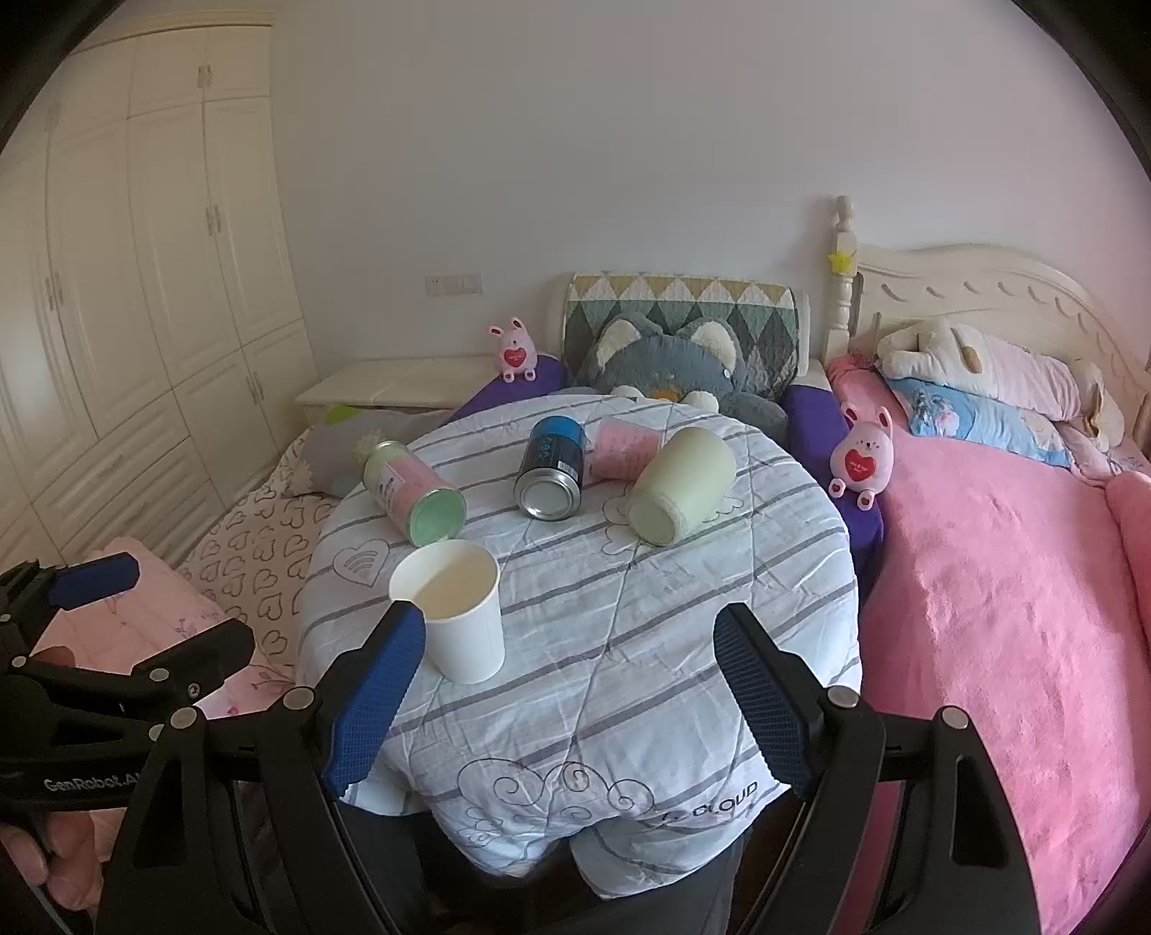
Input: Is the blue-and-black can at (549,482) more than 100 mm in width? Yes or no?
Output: No
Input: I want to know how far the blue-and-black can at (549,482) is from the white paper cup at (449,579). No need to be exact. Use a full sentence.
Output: The estimated distance from the white paper cup at (449,579) to the blue-and-black can at (549,482) is 154 mm.
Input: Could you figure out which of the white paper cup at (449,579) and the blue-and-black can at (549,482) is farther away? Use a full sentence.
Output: Comparing how far the white paper cup at (449,579) and the blue-and-black can at (549,482) are from the camera, the farther is the blue-and-black can.
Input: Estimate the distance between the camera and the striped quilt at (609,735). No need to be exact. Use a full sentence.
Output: The distance from the camera to the striped quilt at (609,735) is 250 mm.
